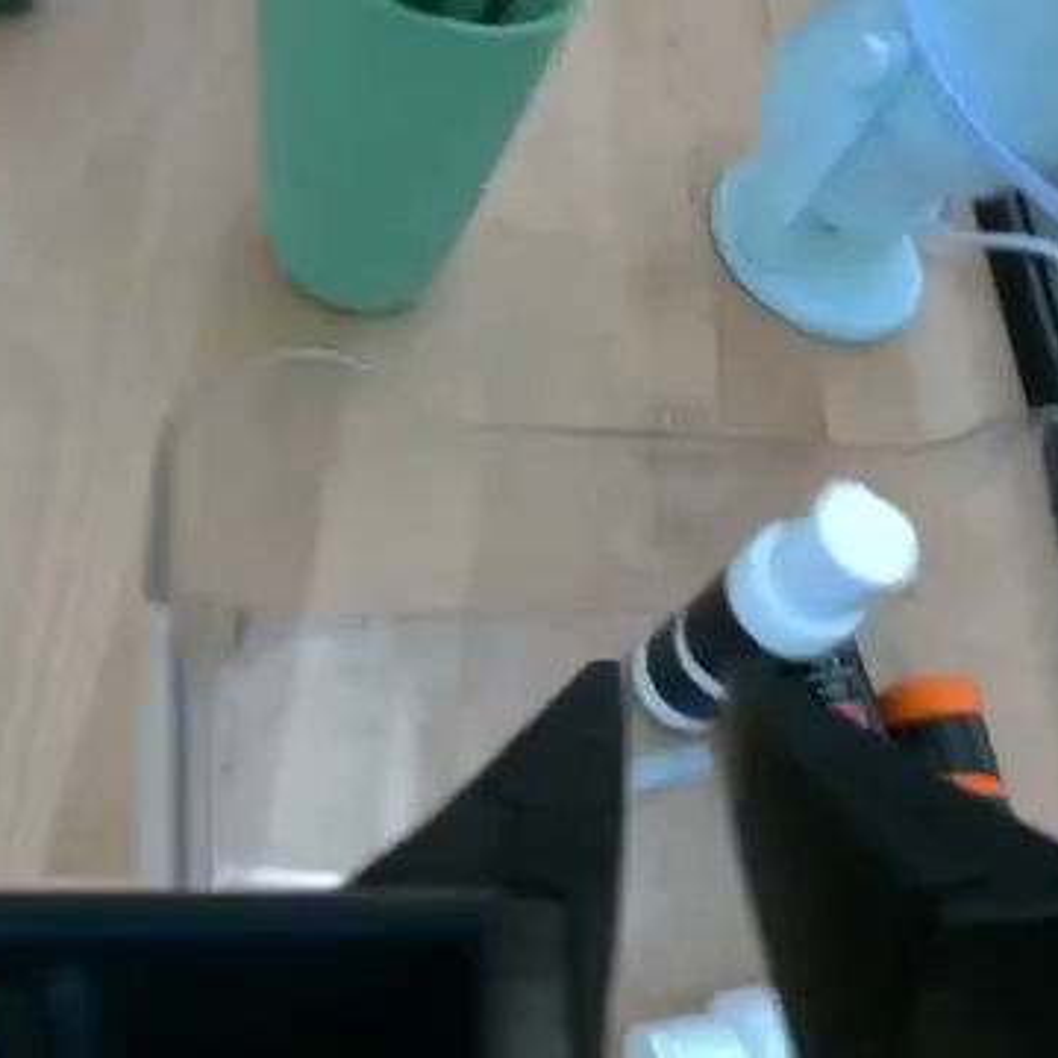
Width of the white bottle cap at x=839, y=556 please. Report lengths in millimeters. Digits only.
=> 28
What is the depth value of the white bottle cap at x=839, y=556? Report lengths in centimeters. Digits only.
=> 21.1
